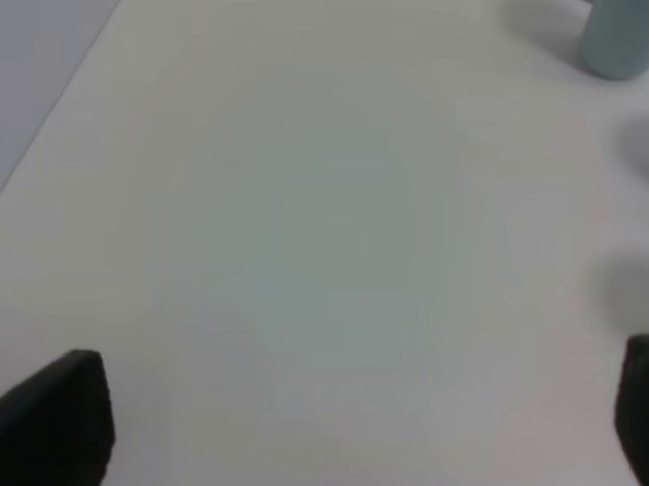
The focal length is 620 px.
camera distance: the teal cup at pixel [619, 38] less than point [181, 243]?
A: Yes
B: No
B

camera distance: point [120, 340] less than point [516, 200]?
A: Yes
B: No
A

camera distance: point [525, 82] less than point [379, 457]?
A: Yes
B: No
B

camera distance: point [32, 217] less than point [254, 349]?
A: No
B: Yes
A

